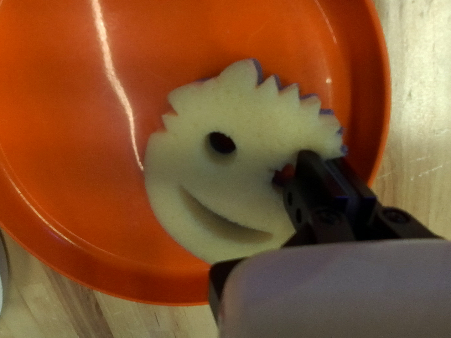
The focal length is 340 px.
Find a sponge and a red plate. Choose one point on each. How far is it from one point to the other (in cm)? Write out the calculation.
Sponge: pixel (253, 119), depth ≈ 15.0 cm
Red plate: pixel (53, 93), depth ≈ 20.5 cm
Gap across the image ≈ 11.4 cm
Depth gap = 20.5 - 15.0 = 5.5 cm
Straight-line distance = √(gap across the image² + depth gap²) = √(11.4² + 5.5²) = 12.7 cm
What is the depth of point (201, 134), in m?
0.160
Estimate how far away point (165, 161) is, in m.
0.172
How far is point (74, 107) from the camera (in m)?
0.207
